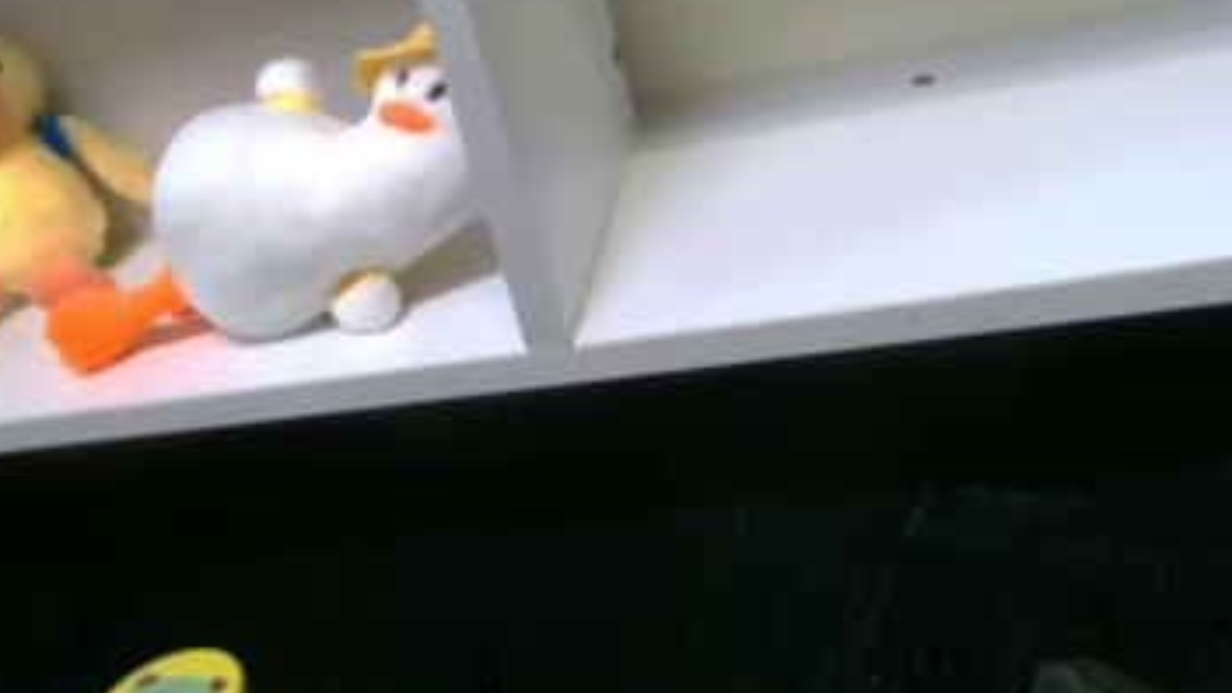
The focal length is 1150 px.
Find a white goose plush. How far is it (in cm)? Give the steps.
Location: (302, 197)
Edges: (226, 108), (276, 334)
Span in pixels = √((276 - 226)² + (334 - 108)²) = 231 px
Physical span ≈ 7.4 cm
Distance from the camera = focal length · physical span / span in pixels = 1150 · 7.4 / 231 = 36.8 cm
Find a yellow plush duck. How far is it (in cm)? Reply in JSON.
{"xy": [12, 208], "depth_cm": 46.0}
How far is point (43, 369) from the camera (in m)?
0.413
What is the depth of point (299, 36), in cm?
47.6
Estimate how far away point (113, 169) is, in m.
0.492
